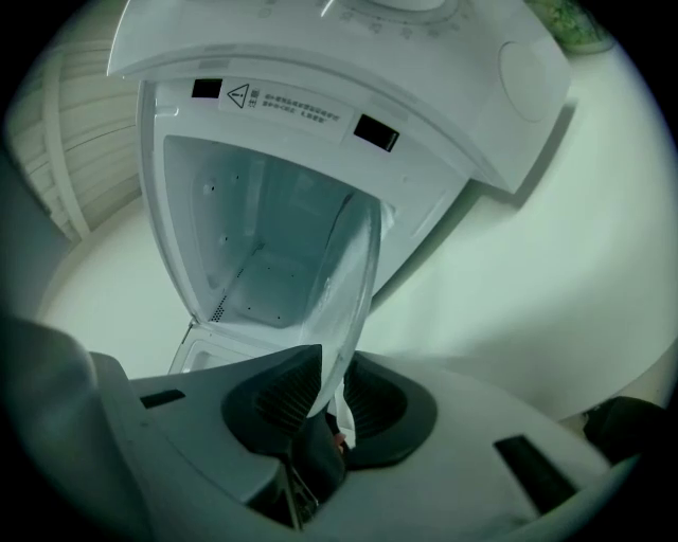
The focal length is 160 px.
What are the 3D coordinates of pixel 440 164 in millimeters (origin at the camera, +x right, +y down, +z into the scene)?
(58, -59, 73)

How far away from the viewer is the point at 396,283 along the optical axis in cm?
16.2

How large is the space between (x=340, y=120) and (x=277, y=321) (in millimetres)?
313

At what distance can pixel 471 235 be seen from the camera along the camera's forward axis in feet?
0.300

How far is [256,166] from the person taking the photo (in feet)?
0.817

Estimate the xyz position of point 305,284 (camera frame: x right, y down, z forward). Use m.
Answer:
(-0.078, 0.039, 0.383)

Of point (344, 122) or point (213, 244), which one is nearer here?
point (344, 122)

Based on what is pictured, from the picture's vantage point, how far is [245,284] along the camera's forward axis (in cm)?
31.3

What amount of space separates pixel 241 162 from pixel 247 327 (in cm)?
28.0

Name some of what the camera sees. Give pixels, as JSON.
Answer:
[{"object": "clear glass turntable plate", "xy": [343, 274]}]

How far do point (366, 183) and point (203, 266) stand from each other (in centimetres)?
22.9

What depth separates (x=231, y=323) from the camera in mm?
249

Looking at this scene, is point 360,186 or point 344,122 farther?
point 360,186

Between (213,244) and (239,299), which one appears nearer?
(213,244)

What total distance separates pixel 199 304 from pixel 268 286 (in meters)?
0.158

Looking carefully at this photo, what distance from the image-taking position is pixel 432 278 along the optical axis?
0.395ft

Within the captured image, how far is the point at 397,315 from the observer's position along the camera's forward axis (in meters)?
0.151

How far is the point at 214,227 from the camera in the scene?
0.646 ft
